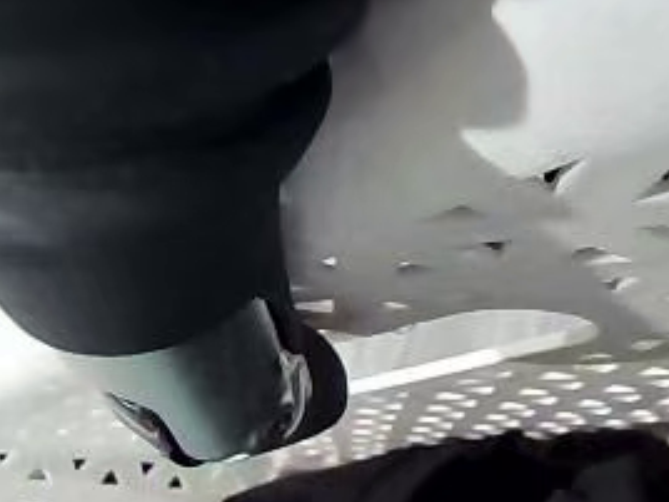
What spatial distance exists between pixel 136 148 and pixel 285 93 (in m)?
0.01

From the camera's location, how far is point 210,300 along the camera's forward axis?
0.08m

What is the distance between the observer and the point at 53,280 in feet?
0.25

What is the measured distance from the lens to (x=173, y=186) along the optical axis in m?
0.07

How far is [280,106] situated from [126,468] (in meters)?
0.16

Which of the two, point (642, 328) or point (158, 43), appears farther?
point (642, 328)

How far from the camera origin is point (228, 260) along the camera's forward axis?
0.08 meters

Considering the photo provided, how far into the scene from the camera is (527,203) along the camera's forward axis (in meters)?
0.08

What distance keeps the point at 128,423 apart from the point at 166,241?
0.152ft

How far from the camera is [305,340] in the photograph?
0.11 metres

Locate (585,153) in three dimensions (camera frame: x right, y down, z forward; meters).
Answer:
(0.024, -0.009, 0.069)

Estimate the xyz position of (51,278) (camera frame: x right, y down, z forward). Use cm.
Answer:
(-2.6, 0.3, 7.7)

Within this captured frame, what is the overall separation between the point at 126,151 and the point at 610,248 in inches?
2.08

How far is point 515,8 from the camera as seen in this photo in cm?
6.2

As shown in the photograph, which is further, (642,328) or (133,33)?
(642,328)

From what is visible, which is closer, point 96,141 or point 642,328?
point 96,141

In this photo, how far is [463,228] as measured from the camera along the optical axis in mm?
83

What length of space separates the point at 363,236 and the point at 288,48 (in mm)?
30

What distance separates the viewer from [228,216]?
0.07 metres

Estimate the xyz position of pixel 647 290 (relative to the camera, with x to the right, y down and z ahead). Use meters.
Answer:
(0.041, 0.005, 0.094)
